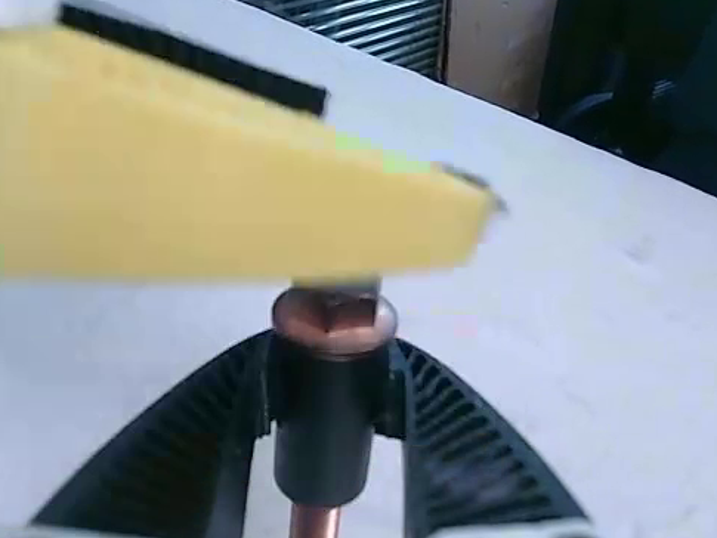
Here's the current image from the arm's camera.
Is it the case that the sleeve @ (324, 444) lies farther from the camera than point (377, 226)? Yes
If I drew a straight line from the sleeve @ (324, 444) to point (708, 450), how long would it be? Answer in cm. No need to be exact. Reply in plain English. Roughly 21 centimetres.
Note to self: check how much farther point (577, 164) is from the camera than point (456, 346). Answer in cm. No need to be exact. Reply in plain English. 15 centimetres more distance.
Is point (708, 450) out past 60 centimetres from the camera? No
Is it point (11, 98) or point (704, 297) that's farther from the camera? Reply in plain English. I'd go with point (704, 297).
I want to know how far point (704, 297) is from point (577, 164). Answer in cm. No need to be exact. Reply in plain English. My estimate is 13 centimetres.
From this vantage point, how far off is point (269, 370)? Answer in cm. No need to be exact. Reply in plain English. Estimated at 12 centimetres.
